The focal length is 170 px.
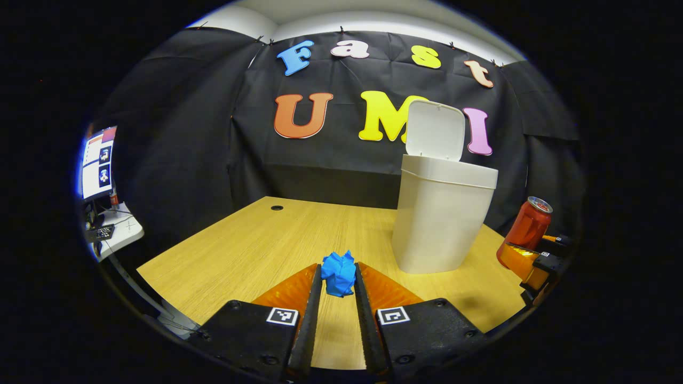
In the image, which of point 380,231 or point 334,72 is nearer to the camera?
point 380,231

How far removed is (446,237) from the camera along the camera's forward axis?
10.99 inches

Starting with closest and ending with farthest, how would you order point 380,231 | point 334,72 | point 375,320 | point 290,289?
point 375,320 < point 290,289 < point 380,231 < point 334,72

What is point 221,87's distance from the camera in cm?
54.2

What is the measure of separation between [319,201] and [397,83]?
0.798 meters

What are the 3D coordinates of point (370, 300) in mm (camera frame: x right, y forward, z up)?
(19, 84, -72)

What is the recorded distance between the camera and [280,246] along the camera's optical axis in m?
0.399

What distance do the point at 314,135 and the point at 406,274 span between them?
27.90 inches

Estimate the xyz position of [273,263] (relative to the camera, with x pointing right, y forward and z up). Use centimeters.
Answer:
(-14.5, 32.8, -16.8)

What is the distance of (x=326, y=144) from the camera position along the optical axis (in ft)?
2.416

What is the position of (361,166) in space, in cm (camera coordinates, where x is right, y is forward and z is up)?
(9.9, 74.5, 15.1)

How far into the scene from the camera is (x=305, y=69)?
665mm

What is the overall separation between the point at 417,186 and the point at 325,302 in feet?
0.927

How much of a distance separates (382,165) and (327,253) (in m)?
0.519

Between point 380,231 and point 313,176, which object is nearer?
point 380,231

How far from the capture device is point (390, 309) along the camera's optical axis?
0.066 metres

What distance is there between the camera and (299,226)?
0.527 m

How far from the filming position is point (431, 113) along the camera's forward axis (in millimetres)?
365

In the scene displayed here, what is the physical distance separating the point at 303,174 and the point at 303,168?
28mm

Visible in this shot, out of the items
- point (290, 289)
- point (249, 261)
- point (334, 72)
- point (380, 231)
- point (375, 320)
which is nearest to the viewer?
point (375, 320)

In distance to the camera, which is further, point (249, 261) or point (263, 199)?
point (263, 199)

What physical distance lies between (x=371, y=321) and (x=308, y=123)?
0.819m

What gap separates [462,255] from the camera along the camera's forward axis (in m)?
0.292
